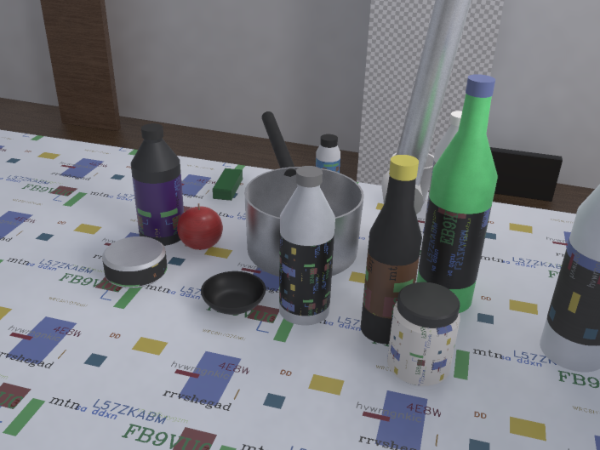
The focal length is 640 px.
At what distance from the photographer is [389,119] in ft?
8.878

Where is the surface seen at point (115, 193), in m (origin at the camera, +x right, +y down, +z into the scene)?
(-0.316, -0.054, 1.091)

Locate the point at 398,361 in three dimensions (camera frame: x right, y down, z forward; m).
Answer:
(0.110, 0.151, 0.704)

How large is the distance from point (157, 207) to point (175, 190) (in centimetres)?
3.6

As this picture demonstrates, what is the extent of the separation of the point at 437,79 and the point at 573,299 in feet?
1.025

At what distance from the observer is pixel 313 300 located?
781 mm

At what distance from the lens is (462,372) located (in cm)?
73.3

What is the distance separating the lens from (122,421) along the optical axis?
65.7cm

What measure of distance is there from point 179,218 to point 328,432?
0.426 m

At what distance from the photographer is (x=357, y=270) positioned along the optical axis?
90.9 centimetres

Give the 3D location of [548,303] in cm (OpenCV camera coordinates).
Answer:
(33.4, 10.5, 85.2)

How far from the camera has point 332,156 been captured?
1.092 m

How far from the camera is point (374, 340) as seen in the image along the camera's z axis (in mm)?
775

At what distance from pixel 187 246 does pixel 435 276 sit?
360 mm

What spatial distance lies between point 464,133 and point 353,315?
26.7 cm

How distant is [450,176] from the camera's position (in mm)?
739

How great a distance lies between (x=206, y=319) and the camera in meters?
0.804
